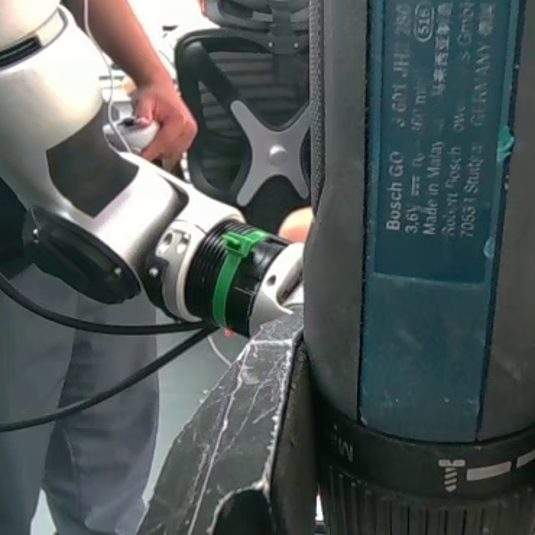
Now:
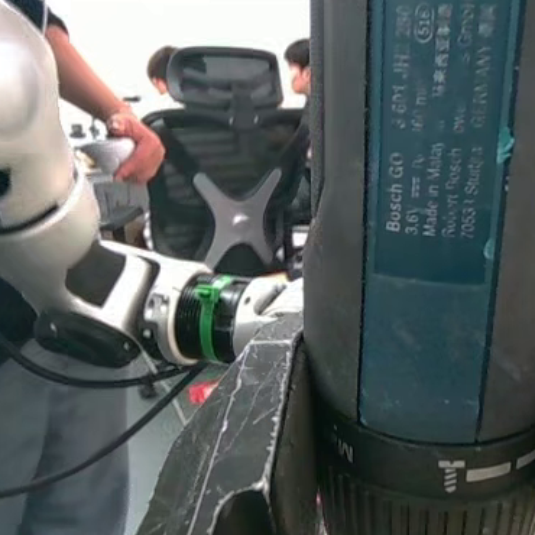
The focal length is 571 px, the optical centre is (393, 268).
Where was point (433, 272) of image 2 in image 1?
moved
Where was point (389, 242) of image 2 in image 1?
moved
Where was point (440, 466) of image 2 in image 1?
moved
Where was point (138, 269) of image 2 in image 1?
moved
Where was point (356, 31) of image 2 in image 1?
on the gripper
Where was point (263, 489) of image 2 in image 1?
on the gripper
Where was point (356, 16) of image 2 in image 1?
on the gripper
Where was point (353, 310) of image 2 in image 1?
on the gripper
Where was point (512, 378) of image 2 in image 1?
on the gripper
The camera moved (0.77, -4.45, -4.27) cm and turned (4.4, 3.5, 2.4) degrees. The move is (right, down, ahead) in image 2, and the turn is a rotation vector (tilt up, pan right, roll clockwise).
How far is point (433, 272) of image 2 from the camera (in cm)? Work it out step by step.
In image 1: it moved, so can't triangulate
Estimated depth ≈ 6.5 cm
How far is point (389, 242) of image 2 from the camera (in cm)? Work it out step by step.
In image 1: it moved, so can't triangulate
Estimated depth ≈ 6.5 cm
